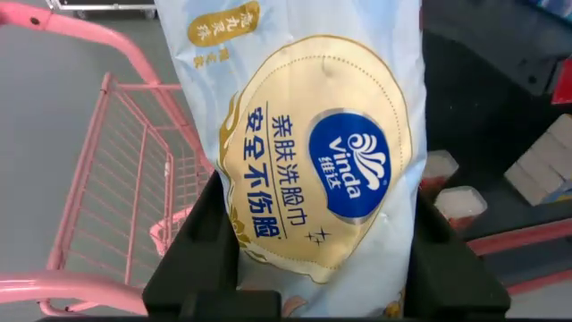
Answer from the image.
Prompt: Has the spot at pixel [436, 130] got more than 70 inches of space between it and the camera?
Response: no

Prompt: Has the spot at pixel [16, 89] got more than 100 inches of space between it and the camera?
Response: no

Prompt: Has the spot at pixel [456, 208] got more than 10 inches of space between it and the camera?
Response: yes

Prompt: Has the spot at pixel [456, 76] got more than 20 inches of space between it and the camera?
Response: yes

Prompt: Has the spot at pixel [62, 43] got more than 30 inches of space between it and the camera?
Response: yes

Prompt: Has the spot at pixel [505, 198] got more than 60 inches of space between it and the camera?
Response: no

